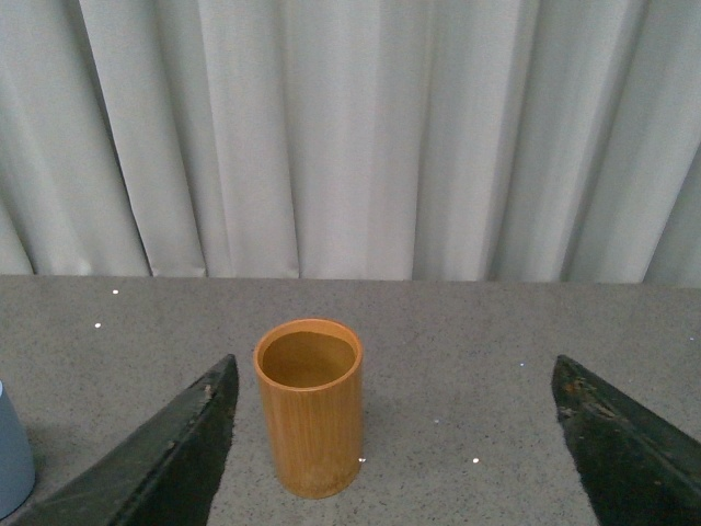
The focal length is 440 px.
<question>How far must the end effector travel sideways and vertically to aim directly at the blue cup, in m?</question>
<answer>left: 0.282 m, down: 0.236 m</answer>
<question>Determine if the end effector, advanced 0.29 m along its pointing direction, would still be short of the blue cup.</question>
<answer>no</answer>
